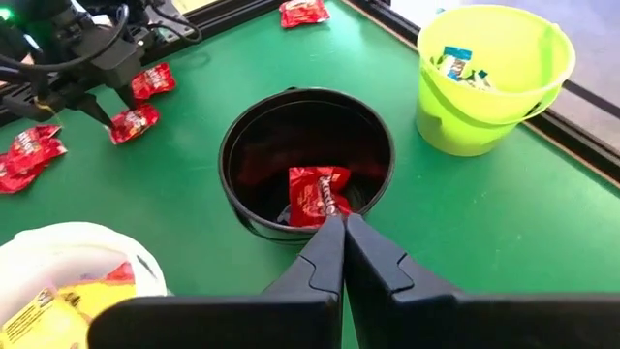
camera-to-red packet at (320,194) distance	0.33 meters
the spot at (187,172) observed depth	0.40 meters
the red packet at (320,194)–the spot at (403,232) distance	0.10 meters
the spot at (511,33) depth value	0.36 meters
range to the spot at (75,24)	0.34 meters
